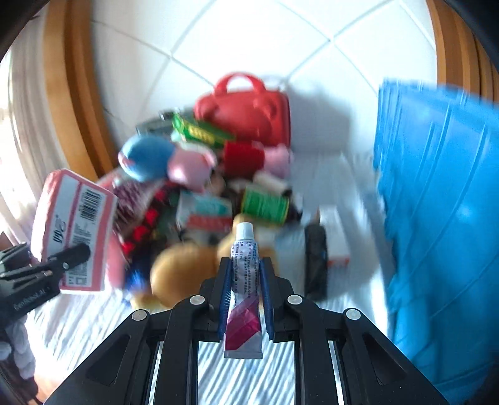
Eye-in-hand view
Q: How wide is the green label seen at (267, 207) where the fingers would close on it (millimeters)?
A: ~48 millimetres
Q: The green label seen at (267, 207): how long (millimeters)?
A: ~86 millimetres
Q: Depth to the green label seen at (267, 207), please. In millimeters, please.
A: ~355 millimetres
